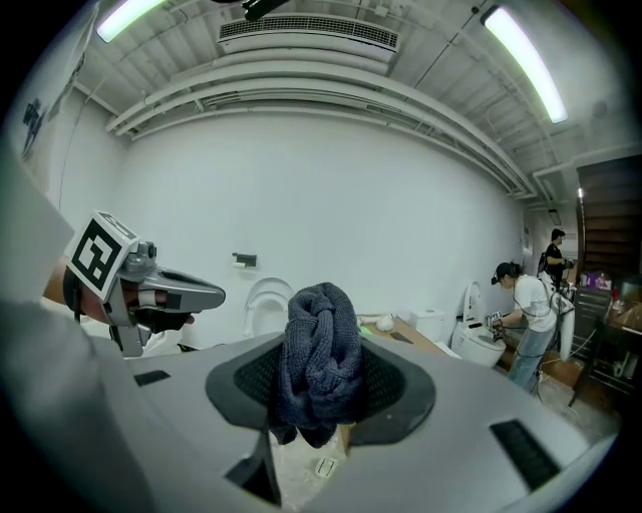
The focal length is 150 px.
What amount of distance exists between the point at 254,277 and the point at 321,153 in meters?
1.172

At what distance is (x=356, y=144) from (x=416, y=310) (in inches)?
64.09

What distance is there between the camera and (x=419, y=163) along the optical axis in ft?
4.020

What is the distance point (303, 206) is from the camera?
1.151 meters

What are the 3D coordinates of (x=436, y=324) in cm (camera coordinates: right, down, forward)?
(106.5, 62.1, 113.4)

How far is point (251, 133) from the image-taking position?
105.1 centimetres

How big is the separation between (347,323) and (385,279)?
1.290 meters

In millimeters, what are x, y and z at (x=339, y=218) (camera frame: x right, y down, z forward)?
(141, -309, 1185)

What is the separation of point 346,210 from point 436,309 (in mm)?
1390

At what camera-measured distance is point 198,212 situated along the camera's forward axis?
1056mm

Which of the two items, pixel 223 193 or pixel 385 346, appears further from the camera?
pixel 223 193

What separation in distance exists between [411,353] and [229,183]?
1460 mm

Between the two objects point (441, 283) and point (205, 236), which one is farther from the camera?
point (441, 283)

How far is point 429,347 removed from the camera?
75.7cm

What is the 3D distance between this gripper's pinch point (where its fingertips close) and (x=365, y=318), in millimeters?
1164

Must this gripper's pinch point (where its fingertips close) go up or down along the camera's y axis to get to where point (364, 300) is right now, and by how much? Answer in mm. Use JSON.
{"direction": "down", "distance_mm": 317}

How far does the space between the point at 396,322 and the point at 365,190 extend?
3.768ft

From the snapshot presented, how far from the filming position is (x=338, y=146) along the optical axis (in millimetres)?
1141

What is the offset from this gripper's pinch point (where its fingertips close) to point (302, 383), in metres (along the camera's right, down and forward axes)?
(-0.005, 0.022, -0.032)

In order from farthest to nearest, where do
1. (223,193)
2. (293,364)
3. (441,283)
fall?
(441,283) → (223,193) → (293,364)

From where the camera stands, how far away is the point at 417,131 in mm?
1096

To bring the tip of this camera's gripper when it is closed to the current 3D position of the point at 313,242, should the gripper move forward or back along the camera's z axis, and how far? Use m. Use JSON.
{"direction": "forward", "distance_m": 1.072}

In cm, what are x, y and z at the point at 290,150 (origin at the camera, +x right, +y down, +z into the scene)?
(-26.6, -90.1, 110.4)

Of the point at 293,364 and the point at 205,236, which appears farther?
the point at 205,236

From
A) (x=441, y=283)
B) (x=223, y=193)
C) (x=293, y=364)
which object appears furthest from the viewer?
(x=441, y=283)

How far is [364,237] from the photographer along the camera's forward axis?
1.214 metres

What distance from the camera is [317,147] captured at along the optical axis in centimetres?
112.4
